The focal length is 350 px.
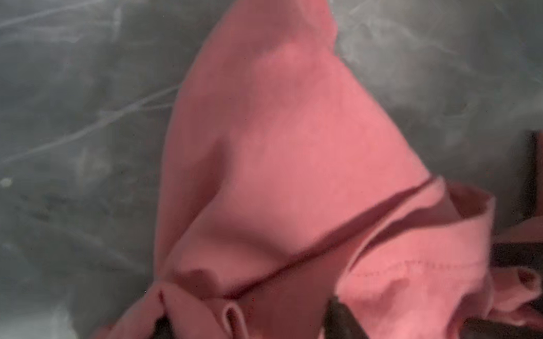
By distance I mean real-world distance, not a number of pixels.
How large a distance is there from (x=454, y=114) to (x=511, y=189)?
0.06m

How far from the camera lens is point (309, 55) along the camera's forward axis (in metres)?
0.09

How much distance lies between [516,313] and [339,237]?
0.08 meters

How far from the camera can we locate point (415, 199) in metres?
0.11

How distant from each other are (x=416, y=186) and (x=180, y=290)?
78mm

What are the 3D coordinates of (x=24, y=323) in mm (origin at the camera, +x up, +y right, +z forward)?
(-48, -84, 120)

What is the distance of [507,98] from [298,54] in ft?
0.56

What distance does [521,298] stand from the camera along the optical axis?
13.3cm

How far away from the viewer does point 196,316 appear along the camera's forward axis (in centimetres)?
8.4

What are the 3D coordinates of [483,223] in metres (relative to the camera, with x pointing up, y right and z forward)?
(-0.017, 0.076, 0.128)

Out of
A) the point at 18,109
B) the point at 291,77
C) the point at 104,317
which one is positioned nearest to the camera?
the point at 291,77

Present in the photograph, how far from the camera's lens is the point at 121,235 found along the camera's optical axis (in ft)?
0.42

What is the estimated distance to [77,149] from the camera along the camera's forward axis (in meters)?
0.12

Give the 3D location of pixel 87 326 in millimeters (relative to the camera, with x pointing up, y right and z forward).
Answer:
(-52, -66, 128)

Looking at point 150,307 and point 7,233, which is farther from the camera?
point 7,233

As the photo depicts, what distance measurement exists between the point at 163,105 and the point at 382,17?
10.9 centimetres

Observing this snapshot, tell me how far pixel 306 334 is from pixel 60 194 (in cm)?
9.1

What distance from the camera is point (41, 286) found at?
0.12 m

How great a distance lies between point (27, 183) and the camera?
11.4 centimetres

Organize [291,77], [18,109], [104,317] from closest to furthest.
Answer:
[291,77]
[18,109]
[104,317]

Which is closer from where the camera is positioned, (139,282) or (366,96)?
(366,96)

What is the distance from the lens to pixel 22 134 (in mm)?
111

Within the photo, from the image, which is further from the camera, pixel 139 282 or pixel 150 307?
pixel 139 282
